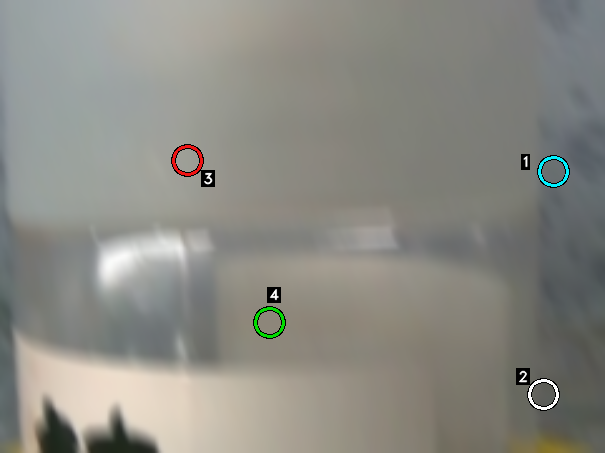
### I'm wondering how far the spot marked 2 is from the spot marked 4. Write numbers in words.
Fifty-two centimetres.

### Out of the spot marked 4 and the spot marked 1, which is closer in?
The spot marked 4.

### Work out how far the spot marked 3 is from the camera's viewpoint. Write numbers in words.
Six centimetres.

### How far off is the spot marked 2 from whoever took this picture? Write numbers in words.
Fifty-one centimetres.

